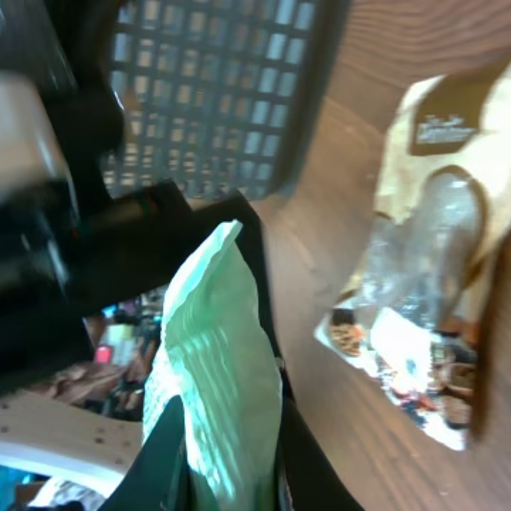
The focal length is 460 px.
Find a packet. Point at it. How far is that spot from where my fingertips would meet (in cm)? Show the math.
Where the fingertips would meet: at (246, 422), depth ≈ 9.5 cm
Packet: at (473, 132), depth ≈ 26.5 cm
Forward = object depth - fingertip depth = 26.5 - 9.5 = 17.0 cm
Right of the fingertips ≈ 13.1 cm
Down from the fingertips ≈ -10.5 cm
Distance = sqrt(forward^2 + right^2 + down^2) = sqrt(17.0^2 + 13.1^2 + (-10.5)^2) = 23.9 cm
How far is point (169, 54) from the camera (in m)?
0.480
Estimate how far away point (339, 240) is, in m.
0.458
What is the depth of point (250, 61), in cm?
50.2
